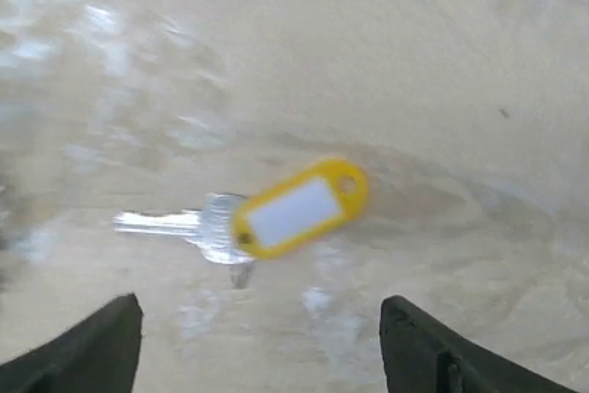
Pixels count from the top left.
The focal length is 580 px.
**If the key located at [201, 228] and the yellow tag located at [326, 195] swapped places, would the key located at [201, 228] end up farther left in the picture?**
No.

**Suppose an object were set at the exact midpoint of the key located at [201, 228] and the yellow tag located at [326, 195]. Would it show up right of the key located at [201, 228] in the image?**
Yes.

